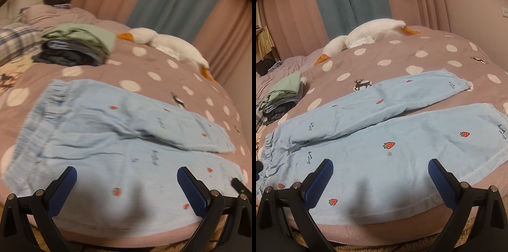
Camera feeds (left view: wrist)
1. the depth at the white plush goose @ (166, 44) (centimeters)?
68.9 cm
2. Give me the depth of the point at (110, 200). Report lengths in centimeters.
14.7 cm
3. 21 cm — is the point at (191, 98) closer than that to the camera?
No
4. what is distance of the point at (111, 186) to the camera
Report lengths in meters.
0.159 m
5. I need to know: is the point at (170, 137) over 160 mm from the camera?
Yes
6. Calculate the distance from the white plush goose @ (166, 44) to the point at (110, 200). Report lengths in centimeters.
94.3 cm
